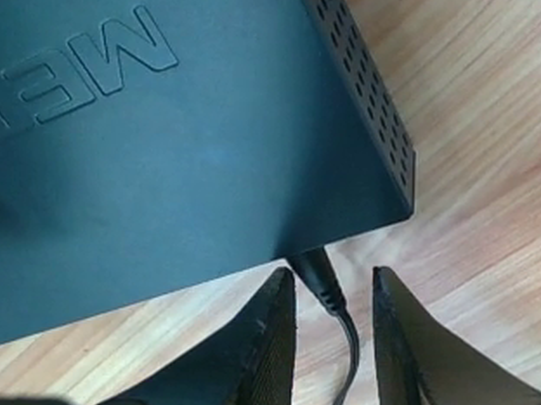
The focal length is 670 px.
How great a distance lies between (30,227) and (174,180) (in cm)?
3.5

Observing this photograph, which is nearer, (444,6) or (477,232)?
(444,6)

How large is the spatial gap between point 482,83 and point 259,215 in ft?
0.17

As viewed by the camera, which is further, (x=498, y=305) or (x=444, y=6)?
(x=498, y=305)

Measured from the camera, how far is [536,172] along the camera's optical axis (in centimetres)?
14.0

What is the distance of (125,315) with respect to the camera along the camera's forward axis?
189 mm

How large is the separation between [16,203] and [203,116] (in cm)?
4.6

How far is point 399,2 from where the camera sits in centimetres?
12.6

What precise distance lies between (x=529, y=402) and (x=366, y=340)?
10.4 cm

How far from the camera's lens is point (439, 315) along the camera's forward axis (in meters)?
0.17

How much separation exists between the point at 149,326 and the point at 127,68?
93 millimetres

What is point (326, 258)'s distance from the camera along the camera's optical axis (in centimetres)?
14.7

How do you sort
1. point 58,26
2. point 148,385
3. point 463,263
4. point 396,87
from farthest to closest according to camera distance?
point 463,263 > point 396,87 > point 58,26 > point 148,385

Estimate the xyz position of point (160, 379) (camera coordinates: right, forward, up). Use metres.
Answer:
(-0.014, 0.089, -0.023)

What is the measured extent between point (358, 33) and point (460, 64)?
2.2 centimetres

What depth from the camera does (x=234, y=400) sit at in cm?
8.0

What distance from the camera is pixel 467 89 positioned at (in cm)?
13.2

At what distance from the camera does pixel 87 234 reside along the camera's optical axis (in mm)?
140

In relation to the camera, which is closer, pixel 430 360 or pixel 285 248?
pixel 430 360

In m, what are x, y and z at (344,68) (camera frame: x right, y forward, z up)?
(0.012, 0.110, 0.022)

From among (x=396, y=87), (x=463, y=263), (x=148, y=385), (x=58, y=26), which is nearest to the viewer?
(x=148, y=385)

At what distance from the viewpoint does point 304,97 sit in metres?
0.11

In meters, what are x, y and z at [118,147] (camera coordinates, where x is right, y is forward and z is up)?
(-0.027, 0.126, 0.010)
